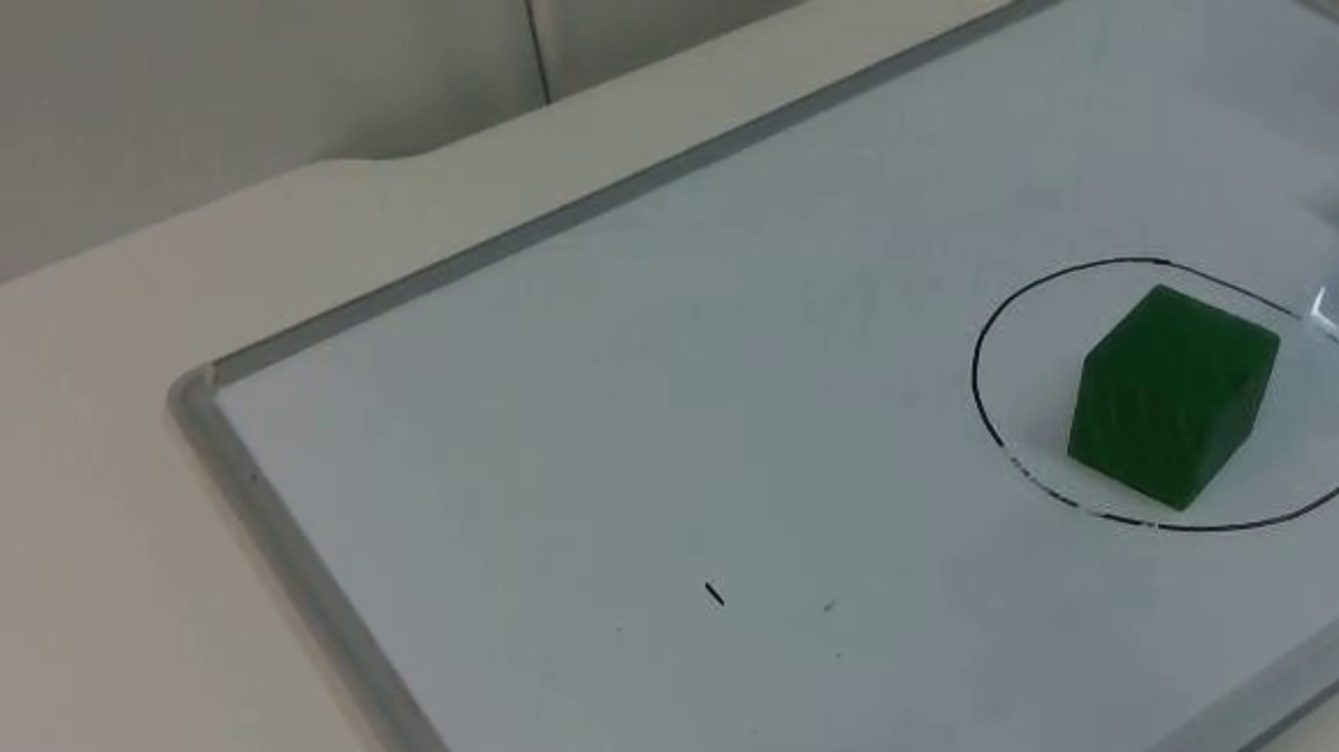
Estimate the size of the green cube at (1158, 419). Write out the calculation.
Physical size ≈ 6.8 cm
Edges: (1130, 486), (1207, 305)
Size in pixels = √((1207 − 1130)² + (486 − 305)²) = 197 px
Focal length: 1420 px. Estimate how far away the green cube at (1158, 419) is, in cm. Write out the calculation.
Distance = focal length × physical size ÷ size in pixels = 1420 × 6.8 ÷ 197 = 49.0 cm
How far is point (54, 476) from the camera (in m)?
0.571
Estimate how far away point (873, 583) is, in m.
0.502
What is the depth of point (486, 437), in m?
0.567
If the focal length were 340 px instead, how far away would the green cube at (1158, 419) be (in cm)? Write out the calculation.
Distance = focal length × physical size ÷ size in pixels = 340 × 6.8 ÷ 197 = 11.7 cm
